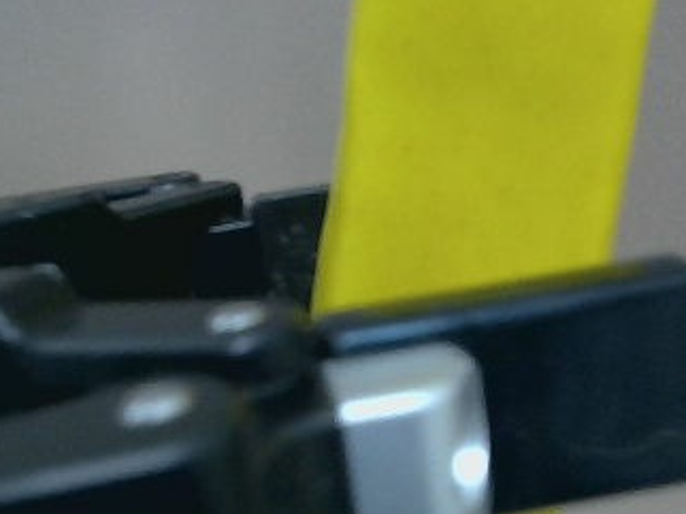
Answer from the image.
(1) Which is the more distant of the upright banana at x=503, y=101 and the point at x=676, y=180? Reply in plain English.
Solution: The point at x=676, y=180 is further away.
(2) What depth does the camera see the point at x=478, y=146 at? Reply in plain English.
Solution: The point at x=478, y=146 sits about 11.3cm away.
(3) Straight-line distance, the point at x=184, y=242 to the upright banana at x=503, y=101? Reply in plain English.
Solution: Roughly 5.3cm in a straight line.
